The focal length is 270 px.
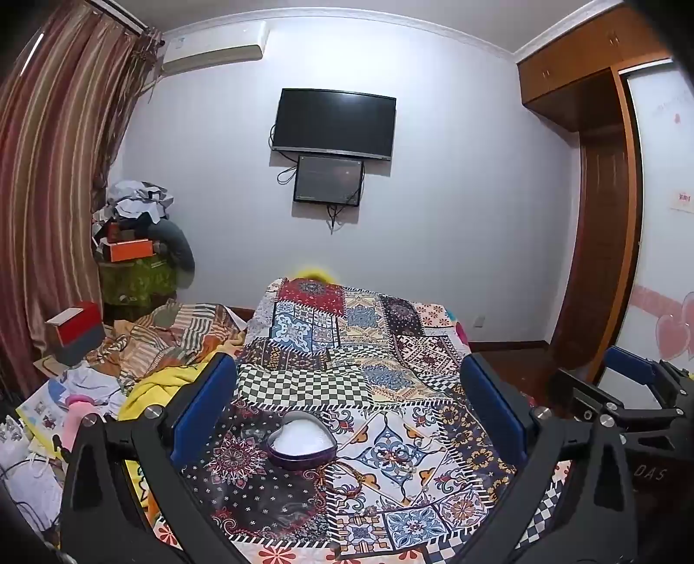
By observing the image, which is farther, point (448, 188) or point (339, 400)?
point (448, 188)

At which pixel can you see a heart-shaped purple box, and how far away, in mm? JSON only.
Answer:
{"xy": [302, 441], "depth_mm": 337}

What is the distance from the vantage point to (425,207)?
1.633m

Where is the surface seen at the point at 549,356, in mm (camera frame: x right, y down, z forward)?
(1769, 674, 1776)

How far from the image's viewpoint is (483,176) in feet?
5.213

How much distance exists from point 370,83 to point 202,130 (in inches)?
46.33

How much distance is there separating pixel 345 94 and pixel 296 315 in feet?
4.557

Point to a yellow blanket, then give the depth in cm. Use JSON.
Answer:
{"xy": [152, 391], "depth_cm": 41.4}

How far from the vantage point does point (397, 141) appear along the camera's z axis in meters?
1.519

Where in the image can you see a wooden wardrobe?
(607, 217)

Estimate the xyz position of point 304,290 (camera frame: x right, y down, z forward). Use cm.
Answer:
(-15.6, 4.0, 95.2)

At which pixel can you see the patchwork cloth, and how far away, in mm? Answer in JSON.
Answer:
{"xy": [391, 382], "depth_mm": 540}

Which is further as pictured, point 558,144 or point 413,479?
point 558,144

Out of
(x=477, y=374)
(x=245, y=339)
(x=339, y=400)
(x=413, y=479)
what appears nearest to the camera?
(x=477, y=374)

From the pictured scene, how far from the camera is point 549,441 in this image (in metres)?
0.048

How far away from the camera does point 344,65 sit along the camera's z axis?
1.369m

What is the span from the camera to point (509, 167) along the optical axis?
62.01 inches

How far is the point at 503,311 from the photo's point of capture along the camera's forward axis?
185.5 centimetres

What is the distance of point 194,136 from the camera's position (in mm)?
1424

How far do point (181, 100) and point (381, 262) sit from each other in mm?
1916

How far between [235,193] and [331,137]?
700 mm
